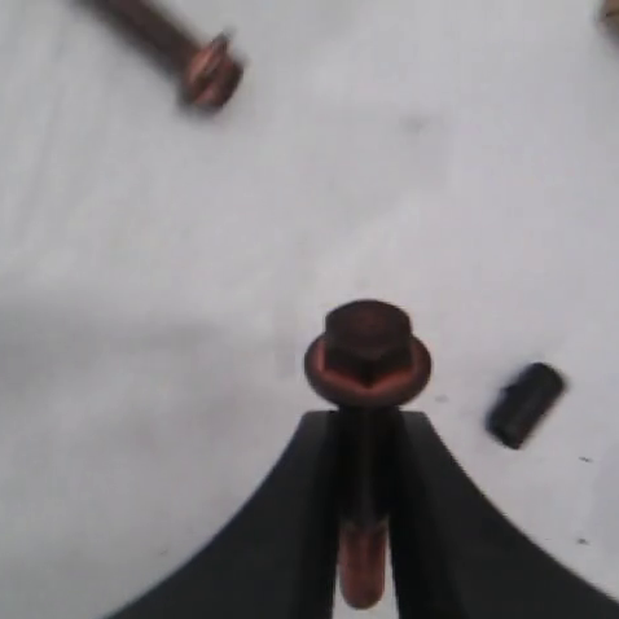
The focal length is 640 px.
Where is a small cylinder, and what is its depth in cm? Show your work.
Location: (522, 404)
Edges: (497, 437), (550, 367)
Apparent size = √((550 − 497)² + (437 − 367)²) = 88 px
Real size ≈ 3.4 cm
Distance from the camera = focal length × real size ÷ apparent size = 640 × 3.4 ÷ 88 = 24.7 cm
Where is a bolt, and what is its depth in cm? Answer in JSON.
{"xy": [211, 71], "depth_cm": 15.4}
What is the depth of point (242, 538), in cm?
7.5
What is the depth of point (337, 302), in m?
0.194
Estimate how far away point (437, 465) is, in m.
0.093
